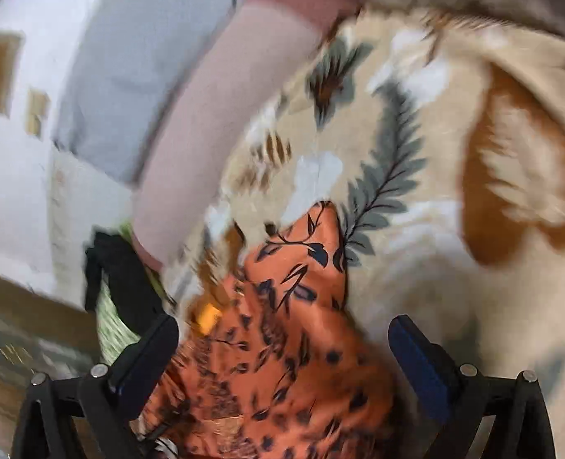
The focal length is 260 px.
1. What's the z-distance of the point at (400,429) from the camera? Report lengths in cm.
11.1
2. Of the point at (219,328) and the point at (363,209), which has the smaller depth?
point at (363,209)
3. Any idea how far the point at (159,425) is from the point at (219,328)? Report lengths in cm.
18.7
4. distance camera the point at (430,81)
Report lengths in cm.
17.2
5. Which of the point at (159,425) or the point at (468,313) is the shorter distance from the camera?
point at (468,313)
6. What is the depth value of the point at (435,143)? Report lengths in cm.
16.0
